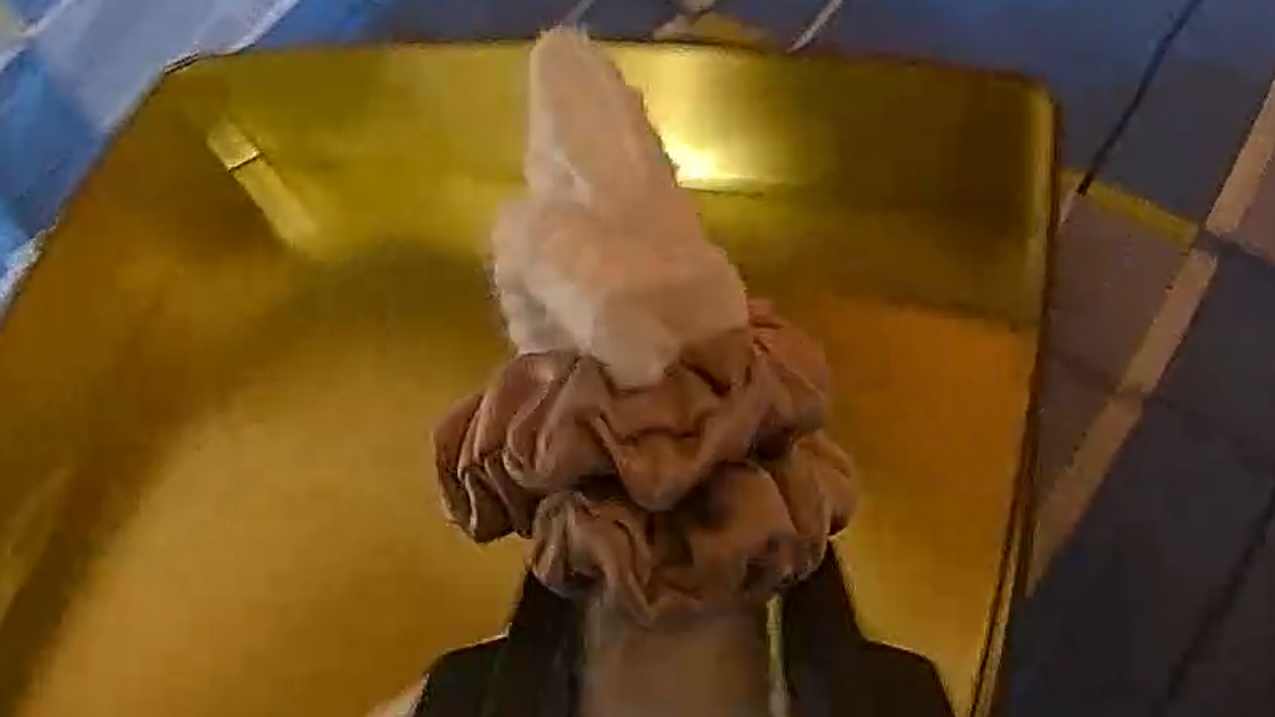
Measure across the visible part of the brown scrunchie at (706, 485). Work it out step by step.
Actual size ≈ 4.5 cm
Edges: (453, 518), (828, 437)
Size in the image = √((828 - 453)² + (518 - 437)²) = 384 px
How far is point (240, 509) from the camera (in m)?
0.25
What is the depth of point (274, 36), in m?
0.37
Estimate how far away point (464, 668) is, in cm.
9.1
